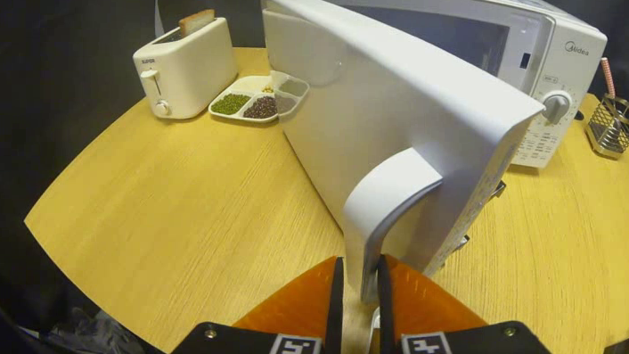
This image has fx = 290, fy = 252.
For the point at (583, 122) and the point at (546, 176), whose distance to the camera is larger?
point at (583, 122)
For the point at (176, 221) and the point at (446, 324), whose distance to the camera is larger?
point at (176, 221)
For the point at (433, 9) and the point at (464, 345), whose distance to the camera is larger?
point at (433, 9)
